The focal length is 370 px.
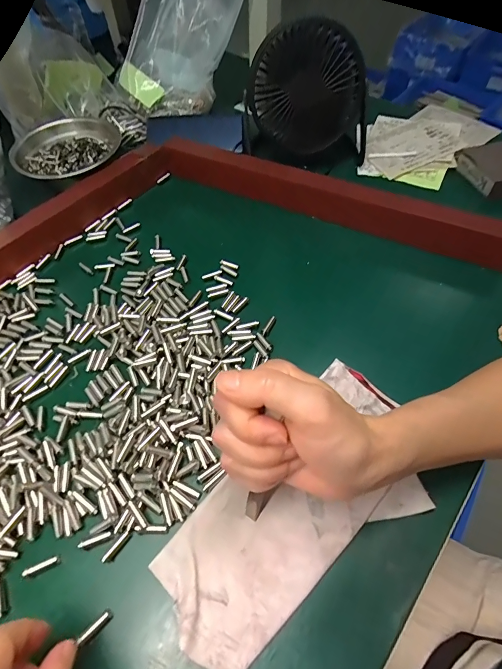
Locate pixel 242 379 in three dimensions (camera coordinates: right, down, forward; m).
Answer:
(-0.004, 0.022, 0.177)

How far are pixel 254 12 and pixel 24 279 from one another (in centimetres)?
41.2

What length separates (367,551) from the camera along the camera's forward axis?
0.769ft

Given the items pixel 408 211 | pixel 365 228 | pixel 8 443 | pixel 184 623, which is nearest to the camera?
pixel 184 623

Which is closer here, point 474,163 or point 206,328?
point 206,328

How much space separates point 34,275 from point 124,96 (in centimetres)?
29.6

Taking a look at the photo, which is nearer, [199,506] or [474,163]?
[199,506]

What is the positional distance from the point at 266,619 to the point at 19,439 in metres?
0.214

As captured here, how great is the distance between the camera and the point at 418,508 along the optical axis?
24.3 centimetres

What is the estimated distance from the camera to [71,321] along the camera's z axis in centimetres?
34.7

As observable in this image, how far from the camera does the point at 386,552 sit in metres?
0.233

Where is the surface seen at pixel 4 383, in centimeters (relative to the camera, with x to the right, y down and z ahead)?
(-20.7, 4.1, 31.0)

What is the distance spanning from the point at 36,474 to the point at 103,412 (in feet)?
0.198

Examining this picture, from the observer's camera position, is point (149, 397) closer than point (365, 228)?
Yes

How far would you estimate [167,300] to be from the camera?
0.354 m

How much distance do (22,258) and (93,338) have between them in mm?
139

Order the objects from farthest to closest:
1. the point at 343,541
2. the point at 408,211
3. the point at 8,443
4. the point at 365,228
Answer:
1. the point at 365,228
2. the point at 408,211
3. the point at 8,443
4. the point at 343,541

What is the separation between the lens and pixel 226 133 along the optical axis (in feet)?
1.582

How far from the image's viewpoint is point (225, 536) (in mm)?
242

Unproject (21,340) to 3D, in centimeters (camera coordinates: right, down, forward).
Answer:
(-20.8, 0.6, 33.6)

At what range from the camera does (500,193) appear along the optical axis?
15.82 inches

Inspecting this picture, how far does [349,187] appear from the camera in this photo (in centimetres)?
38.1

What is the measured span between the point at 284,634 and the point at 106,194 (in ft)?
1.450
